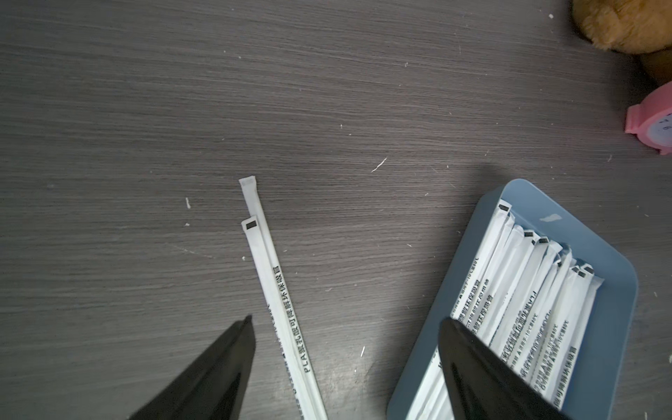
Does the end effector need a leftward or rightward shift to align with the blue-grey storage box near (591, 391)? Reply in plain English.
To bring the tool in line with the blue-grey storage box near (591, 391), nudge it right.
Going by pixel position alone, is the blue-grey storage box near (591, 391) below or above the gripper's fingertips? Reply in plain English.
The blue-grey storage box near (591, 391) appears below the gripper's fingertips in the photo.
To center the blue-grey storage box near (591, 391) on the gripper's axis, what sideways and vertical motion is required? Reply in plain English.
To line the gripper up with the blue-grey storage box near (591, 391) in its own frame, it should move 0.247 m to the right and 0.172 m down.
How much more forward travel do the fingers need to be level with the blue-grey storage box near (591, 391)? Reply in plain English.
The approach depth from the fingertips to the blue-grey storage box near (591, 391) is about 0.065 m.
